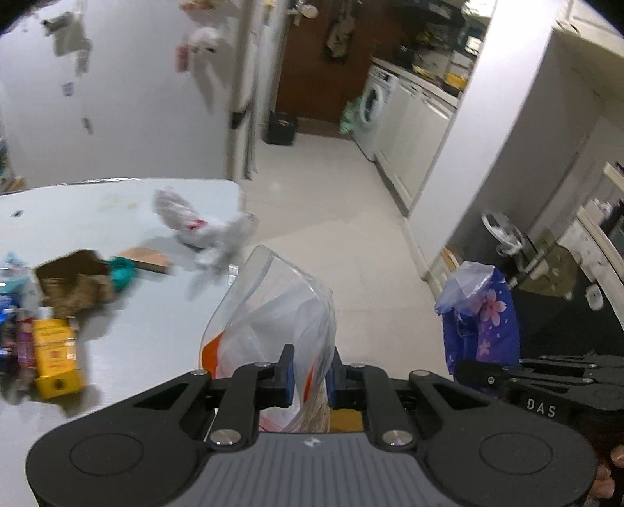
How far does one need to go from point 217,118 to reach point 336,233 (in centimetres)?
95.6

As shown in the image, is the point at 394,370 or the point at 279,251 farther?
the point at 279,251

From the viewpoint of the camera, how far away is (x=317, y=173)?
6.741 feet

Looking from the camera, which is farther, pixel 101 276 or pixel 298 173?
pixel 298 173

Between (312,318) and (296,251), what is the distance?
1.37 metres

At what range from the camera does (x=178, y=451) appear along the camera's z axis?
0.168 ft

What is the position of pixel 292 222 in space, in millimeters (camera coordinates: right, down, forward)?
(-105, -346, 1627)

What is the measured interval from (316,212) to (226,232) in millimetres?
1422

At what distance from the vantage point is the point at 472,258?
1242 millimetres

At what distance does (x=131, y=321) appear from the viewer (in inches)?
11.91

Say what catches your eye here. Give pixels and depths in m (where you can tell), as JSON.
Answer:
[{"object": "clear plastic zip bag", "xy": [273, 304]}, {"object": "crumpled white wrapper", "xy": [203, 230], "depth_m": 0.369}, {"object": "fridge", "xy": [117, 98], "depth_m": 0.704}, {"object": "teal scrap", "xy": [123, 273], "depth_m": 0.327}, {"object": "washing machine", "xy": [374, 105], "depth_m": 2.117}, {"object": "white table", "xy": [137, 343], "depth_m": 0.287}]

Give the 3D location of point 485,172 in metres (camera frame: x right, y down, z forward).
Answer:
(0.751, -0.481, 1.023)

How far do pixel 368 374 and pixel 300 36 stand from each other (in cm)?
302.1

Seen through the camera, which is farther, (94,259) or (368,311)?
(368,311)

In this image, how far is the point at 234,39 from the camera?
0.65m

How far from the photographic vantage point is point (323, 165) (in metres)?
2.16

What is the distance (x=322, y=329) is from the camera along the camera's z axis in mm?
134

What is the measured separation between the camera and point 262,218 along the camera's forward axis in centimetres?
160.5
